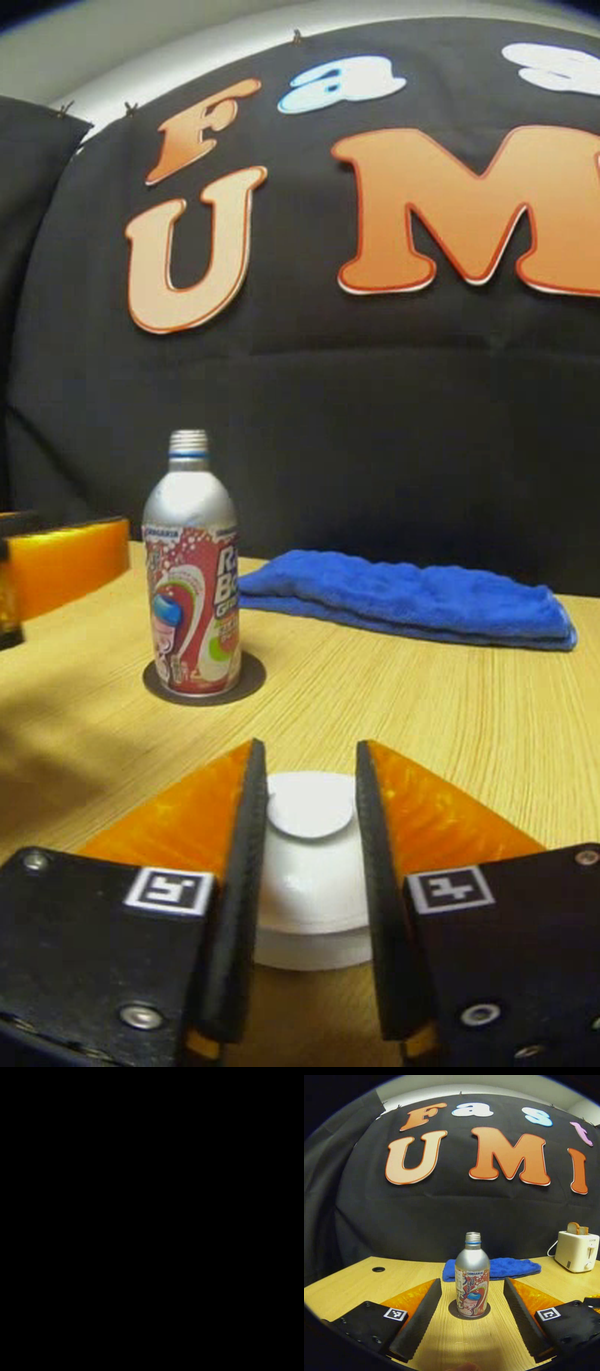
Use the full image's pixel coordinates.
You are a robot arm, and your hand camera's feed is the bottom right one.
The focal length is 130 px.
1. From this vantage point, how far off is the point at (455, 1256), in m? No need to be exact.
About 0.55 m
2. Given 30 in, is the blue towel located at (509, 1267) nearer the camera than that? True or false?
True
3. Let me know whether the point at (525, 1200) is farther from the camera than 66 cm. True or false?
False
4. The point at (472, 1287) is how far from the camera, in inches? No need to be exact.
About 8 in
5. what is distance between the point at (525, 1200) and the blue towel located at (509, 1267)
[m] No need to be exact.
About 0.32 m
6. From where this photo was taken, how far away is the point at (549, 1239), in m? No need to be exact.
About 0.51 m
